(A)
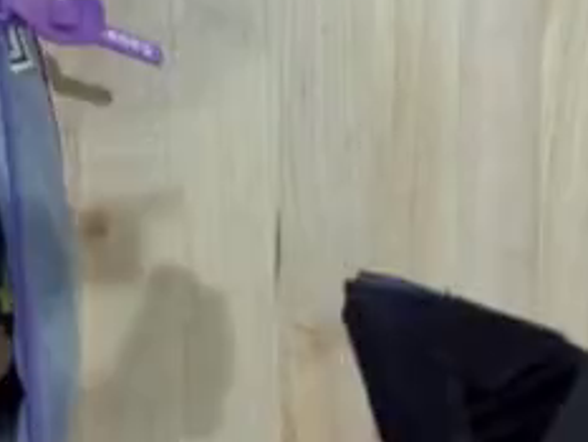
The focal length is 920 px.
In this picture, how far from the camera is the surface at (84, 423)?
I'd say 38.6 cm.
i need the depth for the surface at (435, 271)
About 45.6 cm from the camera.
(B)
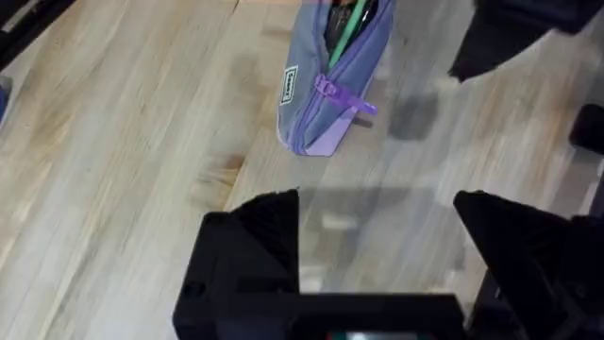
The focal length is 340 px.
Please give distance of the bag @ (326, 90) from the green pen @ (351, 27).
Somewhere around 8.0 cm.
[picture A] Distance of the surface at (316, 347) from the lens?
About 43.1 cm.
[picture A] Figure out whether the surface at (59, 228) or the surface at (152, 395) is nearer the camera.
the surface at (59, 228)
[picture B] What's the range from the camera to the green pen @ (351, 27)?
The depth is 33.6 cm.
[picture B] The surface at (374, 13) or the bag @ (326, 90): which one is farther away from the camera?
My answer is the surface at (374, 13).
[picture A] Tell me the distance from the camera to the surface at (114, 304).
The camera is 38.9 cm from the surface at (114, 304).
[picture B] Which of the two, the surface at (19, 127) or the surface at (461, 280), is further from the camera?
The more distant is the surface at (19, 127).
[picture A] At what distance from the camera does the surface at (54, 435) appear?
Depth: 30.0 cm.
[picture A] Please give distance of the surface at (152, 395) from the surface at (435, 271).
14.8 cm
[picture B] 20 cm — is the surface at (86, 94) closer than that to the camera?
Nope
